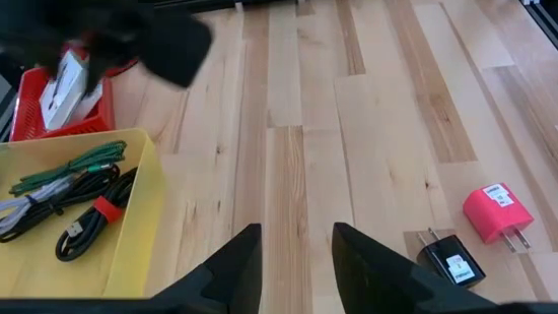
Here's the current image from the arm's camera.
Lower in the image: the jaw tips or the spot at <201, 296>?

The spot at <201, 296>

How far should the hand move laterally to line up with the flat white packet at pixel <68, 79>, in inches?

Left 10.0in

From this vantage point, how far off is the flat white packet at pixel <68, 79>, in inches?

15.4in

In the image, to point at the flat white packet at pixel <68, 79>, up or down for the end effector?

Up

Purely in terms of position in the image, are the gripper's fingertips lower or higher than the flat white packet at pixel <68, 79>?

Lower

